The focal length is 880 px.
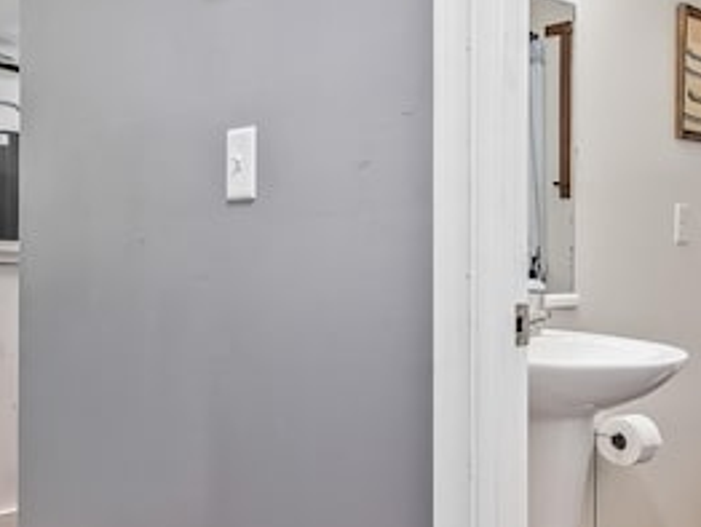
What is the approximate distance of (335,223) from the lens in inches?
49.8

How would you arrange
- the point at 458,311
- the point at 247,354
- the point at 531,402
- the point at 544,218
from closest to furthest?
the point at 458,311, the point at 247,354, the point at 531,402, the point at 544,218

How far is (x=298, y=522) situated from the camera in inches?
52.2

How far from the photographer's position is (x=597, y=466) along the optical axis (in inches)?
89.4

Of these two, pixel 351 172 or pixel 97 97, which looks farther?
pixel 97 97

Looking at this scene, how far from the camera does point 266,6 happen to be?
1.35 m

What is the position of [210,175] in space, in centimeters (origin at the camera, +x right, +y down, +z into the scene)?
(-24, -15, 146)

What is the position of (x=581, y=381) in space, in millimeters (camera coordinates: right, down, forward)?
(405, 206, 1609)

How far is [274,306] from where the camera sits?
135 cm

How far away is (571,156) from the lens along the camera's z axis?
228 centimetres

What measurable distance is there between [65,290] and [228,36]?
2.34 ft

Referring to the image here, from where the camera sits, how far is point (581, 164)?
229 cm

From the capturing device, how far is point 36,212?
1.90 m

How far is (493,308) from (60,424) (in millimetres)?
1122

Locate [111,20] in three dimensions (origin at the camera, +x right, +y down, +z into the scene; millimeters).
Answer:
(-478, -485, 1686)

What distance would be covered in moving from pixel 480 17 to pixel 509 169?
194 mm

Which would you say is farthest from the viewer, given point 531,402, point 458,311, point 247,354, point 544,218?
point 544,218

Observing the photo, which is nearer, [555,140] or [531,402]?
[531,402]

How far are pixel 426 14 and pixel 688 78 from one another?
1771mm

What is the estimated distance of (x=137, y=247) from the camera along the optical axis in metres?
1.62

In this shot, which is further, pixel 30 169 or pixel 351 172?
pixel 30 169

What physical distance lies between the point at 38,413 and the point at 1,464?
1.16 m

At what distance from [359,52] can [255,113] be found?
23cm
